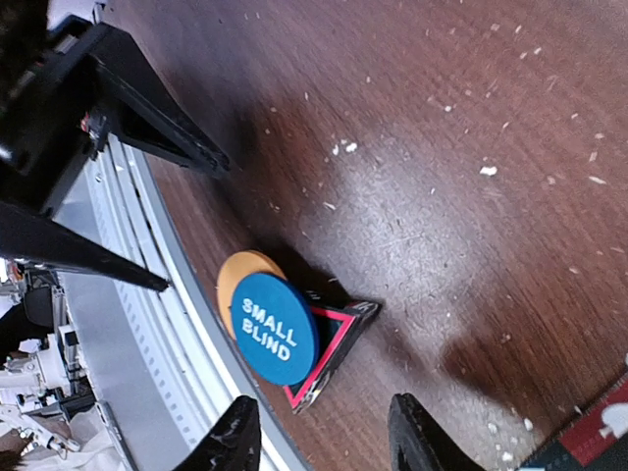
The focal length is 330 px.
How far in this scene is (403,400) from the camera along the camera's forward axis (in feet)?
0.277

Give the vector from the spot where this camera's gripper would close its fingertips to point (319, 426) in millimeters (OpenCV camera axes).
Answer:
(-1, 39, 51)

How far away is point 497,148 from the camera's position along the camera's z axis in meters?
0.088

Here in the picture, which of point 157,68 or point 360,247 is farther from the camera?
point 157,68

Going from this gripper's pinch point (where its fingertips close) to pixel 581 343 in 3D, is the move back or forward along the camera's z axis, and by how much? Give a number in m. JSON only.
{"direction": "back", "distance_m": 0.017}

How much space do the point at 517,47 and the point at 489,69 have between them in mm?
12

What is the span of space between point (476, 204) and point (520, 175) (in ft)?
0.055

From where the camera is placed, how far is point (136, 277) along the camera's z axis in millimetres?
112

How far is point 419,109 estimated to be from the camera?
102mm

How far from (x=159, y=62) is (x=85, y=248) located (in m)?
0.180

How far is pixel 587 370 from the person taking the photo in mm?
73

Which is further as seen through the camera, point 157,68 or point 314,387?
point 157,68

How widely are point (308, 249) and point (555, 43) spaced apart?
118mm

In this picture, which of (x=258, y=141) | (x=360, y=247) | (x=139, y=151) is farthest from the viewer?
(x=139, y=151)

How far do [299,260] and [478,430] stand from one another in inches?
3.89

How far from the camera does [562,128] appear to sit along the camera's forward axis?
0.075 m

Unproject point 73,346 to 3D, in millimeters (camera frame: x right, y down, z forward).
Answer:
(-491, 228, 515)

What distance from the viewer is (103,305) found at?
1.095 feet

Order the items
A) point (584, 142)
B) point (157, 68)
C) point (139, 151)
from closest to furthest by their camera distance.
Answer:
1. point (584, 142)
2. point (157, 68)
3. point (139, 151)

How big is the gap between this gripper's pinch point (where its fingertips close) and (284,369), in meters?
0.038

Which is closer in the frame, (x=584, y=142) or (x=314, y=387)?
(x=584, y=142)

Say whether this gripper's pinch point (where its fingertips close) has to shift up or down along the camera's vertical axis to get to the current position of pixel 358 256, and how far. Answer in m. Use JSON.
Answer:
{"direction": "up", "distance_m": 0.046}

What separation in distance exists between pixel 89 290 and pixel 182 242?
296mm

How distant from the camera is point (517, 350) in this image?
0.290 ft

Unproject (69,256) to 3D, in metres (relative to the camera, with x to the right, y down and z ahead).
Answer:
(-0.088, 0.008, 0.095)

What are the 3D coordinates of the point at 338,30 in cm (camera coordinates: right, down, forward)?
(0.8, -8.1, 11.8)

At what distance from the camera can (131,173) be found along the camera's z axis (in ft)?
0.812
